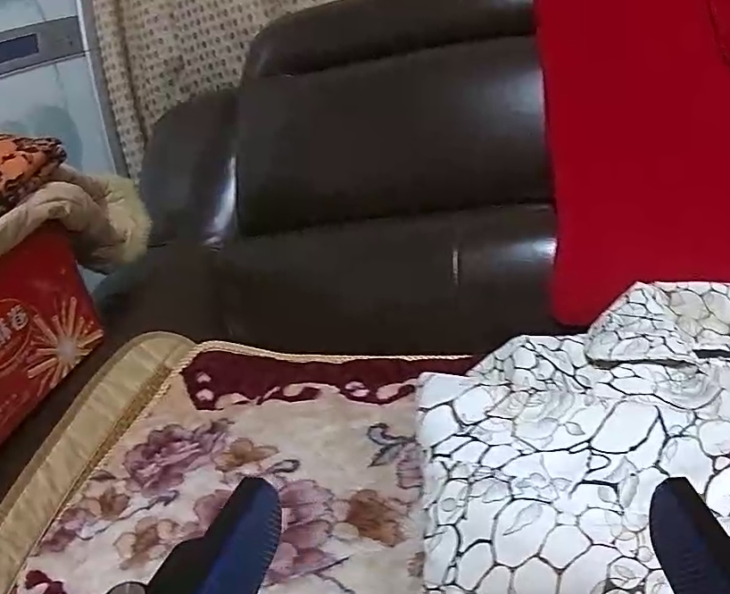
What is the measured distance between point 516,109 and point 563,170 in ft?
0.338

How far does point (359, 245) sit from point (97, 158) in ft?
2.294

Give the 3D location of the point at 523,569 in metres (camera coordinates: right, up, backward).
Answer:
(0.078, -0.140, -0.248)

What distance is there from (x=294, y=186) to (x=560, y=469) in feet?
1.861

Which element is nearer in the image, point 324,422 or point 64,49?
point 324,422

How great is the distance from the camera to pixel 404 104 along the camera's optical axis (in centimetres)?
68.3

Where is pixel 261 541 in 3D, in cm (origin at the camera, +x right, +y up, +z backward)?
(-2.2, -4.8, -10.1)

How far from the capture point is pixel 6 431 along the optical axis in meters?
0.497

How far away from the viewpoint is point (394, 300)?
62.7cm

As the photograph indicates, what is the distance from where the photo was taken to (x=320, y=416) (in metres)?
0.520

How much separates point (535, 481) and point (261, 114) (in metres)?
0.682

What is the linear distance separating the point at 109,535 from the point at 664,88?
2.421 feet

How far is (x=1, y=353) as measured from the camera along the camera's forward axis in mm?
499

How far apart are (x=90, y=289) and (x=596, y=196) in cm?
71.3

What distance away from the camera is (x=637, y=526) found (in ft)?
0.836

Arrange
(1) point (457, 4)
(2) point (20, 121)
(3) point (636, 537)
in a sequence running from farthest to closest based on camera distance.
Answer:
(2) point (20, 121) > (1) point (457, 4) > (3) point (636, 537)

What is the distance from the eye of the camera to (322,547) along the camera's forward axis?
0.352 metres

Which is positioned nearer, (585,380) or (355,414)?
(585,380)

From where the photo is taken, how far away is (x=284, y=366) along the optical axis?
2.080ft

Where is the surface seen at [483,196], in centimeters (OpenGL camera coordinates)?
(13.8, 12.1, -63.4)

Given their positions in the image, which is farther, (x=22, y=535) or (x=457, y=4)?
(x=457, y=4)

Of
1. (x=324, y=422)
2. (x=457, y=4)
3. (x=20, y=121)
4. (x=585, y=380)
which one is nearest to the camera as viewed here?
(x=585, y=380)

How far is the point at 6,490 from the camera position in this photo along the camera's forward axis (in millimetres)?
454
